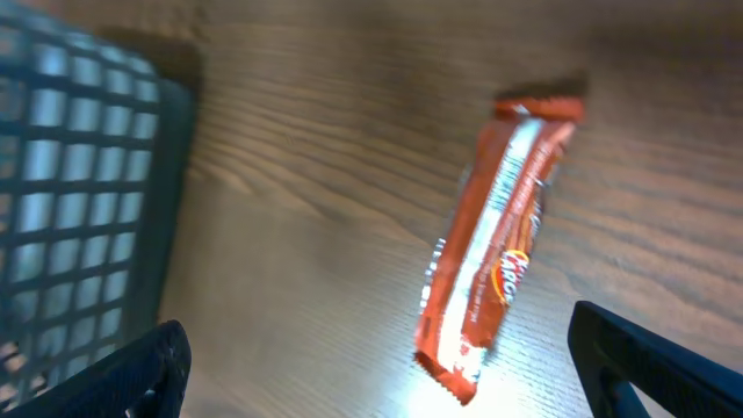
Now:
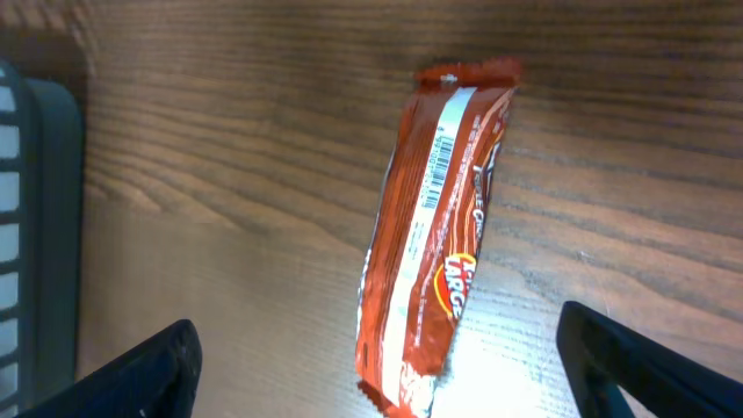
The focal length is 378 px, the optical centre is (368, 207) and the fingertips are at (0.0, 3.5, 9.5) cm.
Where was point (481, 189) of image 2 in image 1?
[540, 201]
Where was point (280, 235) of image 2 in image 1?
[358, 224]
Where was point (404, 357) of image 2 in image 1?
[462, 329]
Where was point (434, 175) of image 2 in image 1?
[503, 185]
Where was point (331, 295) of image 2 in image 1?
[397, 279]
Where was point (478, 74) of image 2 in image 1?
[547, 110]
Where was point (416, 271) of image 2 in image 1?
[479, 260]
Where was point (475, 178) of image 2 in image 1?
[536, 190]
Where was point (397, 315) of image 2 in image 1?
[459, 295]
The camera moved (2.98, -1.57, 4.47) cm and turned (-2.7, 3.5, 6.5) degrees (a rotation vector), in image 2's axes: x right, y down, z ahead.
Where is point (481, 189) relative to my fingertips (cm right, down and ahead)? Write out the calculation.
Match in image 1: (540, 201)
Lens distortion: small
With the camera's turn undone = (540, 201) rotated by (2.7, -3.5, -6.5) degrees = (511, 166)
Shift in x = 511 − 481 = 30 px
Pixels from centre = 511 − 368 = 143 px
Depth = (focal length × move right − pixels from centre × move ahead) ÷ shift = (378 × 2.98 − 143 × 4.47) ÷ 30 = (1126.44 − 639.21) ÷ 30 = 487.23 ÷ 30 = 16.2 cm
Right of the camera = (x − centre x) × depth ÷ focal length = (481 − 368) × 16.2 ÷ 378 = 4.8 cm
Down from the camera = (y − centre y) × depth ÷ focal length = (189 − 207) × 16.2 ÷ 378 = -0.8 cm
Offset = (right, down, depth) − fingertips = (4.8, -0.8, 16.2) − (0.0, 3.5, 9.5) = (4.8, -4.3, 6.7) cm
Is that point where the fingertips would close? no
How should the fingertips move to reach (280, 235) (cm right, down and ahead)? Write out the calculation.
Match in image 1: (358, 224)
Lens distortion: small
With the camera's turn undone = (358, 224) rotated by (2.7, -3.5, -6.5) degrees = (336, 209)
Shift in x = 336 − 280 = 56 px
Pixels from centre = 336 − 368 = -32 px
Depth = (focal length × move right − pixels from centre × move ahead) ÷ shift = (378 × 2.98 − (-32) × 4.47) ÷ 56 = (1126.44 − (-143.04)) ÷ 56 = 1269.48 ÷ 56 = 22.7 cm
Right of the camera = (x − centre x) × depth ÷ focal length = (280 − 368) × 22.7 ÷ 378 = -5.3 cm
Down from the camera = (y − centre y) × depth ÷ focal length = (235 − 207) × 22.7 ÷ 378 = 1.7 cm
Offset = (right, down, depth) − fingertips = (-5.3, 1.7, 22.7) − (0.0, 3.5, 9.5) = (-5.3, -1.8, 13.2) cm
Is that point where the fingertips would close? no
